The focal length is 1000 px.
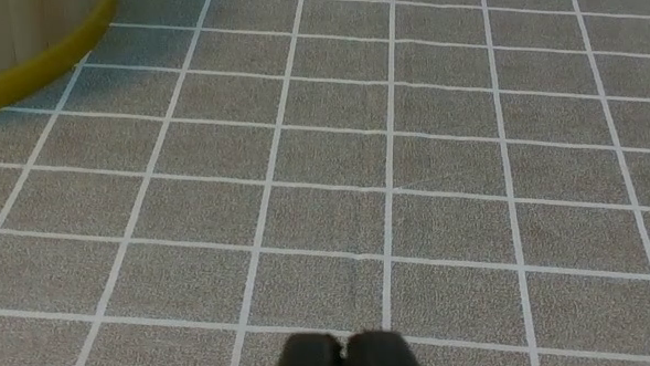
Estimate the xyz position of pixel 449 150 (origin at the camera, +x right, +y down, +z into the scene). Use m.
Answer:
(0.051, -0.013, 0.413)

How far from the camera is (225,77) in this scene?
45.2 centimetres

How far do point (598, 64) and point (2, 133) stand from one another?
273 mm

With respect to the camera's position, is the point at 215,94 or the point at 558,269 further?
the point at 215,94

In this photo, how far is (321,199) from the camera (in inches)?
15.08

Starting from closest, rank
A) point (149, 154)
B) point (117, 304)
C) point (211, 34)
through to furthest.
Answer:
point (117, 304) < point (149, 154) < point (211, 34)

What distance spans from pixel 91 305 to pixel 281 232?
0.07 m

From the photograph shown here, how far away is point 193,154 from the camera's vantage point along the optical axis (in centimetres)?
40.3

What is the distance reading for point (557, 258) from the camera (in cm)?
36.1

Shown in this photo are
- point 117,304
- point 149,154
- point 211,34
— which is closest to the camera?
point 117,304

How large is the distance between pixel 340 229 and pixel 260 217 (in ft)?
0.10

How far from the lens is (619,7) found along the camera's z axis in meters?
0.52

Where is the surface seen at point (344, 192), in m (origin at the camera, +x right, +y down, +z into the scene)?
(0.008, 0.004, 0.386)

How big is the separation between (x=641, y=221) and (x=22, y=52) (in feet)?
0.85

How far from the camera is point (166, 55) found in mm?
464

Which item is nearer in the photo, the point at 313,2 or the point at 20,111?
the point at 20,111

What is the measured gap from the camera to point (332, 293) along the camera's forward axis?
342 mm

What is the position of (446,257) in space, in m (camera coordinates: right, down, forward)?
(0.043, 0.026, 0.359)

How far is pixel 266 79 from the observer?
1.481 ft

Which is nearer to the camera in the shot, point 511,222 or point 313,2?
point 511,222

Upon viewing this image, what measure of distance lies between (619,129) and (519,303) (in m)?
0.12

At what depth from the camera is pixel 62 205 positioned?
0.37m
